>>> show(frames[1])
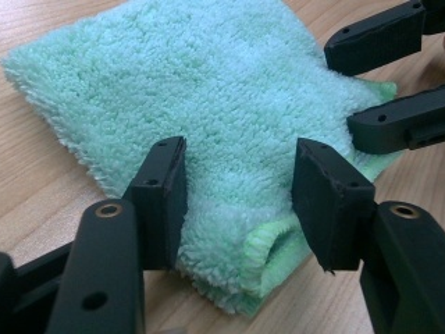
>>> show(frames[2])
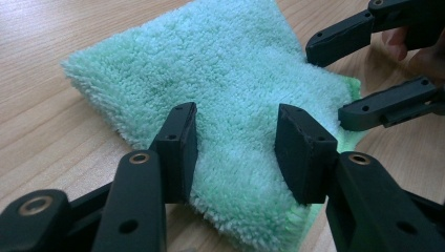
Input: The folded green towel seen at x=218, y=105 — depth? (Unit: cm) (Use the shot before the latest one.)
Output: Around 10.5 cm
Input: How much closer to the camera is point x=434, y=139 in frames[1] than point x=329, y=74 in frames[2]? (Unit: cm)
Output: 3.2 cm
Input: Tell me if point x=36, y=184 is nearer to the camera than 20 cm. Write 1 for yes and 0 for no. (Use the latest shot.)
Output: 1
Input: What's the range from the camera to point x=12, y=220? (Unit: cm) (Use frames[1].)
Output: Around 10.0 cm
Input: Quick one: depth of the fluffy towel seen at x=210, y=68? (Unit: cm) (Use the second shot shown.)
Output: Around 10.9 cm
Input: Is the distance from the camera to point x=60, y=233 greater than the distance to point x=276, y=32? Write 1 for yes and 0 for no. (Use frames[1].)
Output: 0
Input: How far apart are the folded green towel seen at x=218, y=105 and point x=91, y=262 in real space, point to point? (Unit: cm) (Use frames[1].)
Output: Around 6.8 cm
